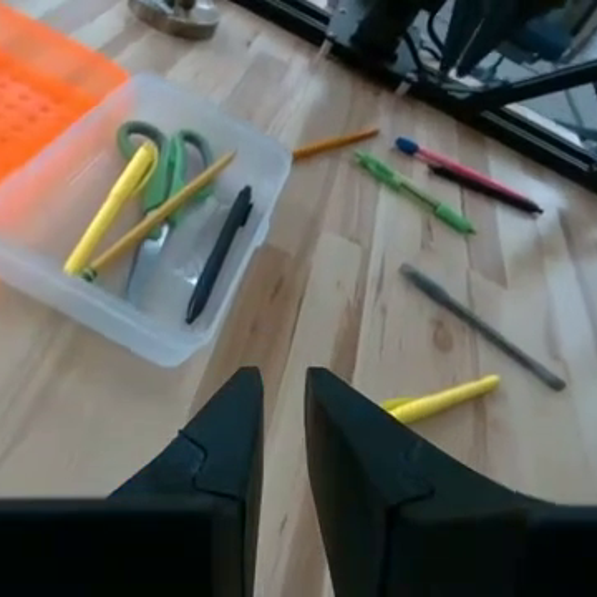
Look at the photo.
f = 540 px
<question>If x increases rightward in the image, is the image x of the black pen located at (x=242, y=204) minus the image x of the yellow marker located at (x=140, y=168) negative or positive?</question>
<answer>Positive.</answer>
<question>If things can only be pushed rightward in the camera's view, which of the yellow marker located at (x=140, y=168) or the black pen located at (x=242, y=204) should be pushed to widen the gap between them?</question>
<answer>The black pen.</answer>
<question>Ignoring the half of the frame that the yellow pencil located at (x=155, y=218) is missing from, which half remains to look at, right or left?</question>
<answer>Left.</answer>
